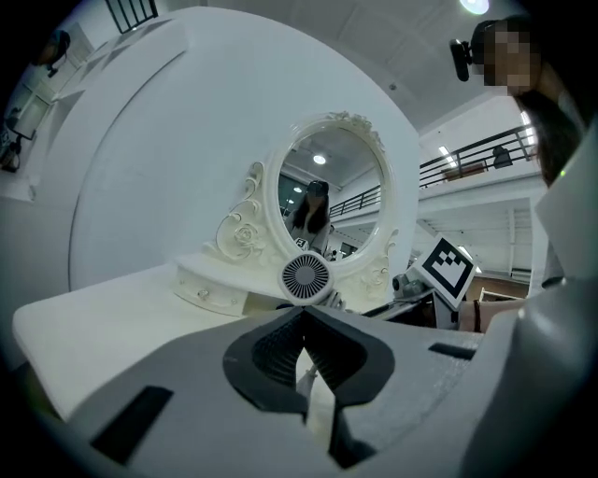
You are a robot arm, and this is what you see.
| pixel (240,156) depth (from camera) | 15.4 inches |
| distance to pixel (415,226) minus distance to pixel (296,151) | 6.5 inches |
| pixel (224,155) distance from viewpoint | 14.9 inches |
